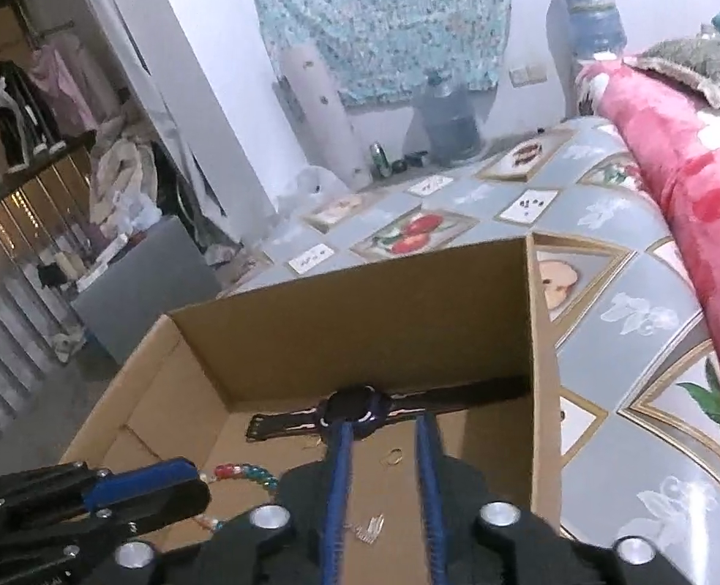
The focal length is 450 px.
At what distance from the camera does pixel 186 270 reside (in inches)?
67.75

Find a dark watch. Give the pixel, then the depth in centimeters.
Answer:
(355, 405), 32.2 centimeters

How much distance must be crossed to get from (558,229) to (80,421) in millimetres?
1816

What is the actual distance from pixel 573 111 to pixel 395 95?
0.886 m

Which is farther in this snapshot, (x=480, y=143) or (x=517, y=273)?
(x=480, y=143)

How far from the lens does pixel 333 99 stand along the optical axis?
206.3cm

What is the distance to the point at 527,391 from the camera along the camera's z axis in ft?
0.921

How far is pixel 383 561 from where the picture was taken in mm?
228

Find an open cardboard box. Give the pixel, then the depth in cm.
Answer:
(355, 321), 30.6 cm

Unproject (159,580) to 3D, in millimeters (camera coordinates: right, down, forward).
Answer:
(-35, 48, 59)

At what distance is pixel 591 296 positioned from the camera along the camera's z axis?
314mm

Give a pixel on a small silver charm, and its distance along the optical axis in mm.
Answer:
(370,530), 249 mm

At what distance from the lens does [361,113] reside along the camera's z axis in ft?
7.164

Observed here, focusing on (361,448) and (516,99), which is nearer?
(361,448)

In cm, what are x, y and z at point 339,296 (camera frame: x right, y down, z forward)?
(-1.3, 0.2, 29.8)

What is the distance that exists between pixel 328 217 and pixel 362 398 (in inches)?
16.70

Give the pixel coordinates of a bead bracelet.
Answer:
(238,471)

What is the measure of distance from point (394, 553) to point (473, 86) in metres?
2.142

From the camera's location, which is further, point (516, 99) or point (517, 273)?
point (516, 99)

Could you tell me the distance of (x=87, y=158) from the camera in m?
2.449

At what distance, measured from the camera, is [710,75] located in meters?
0.441
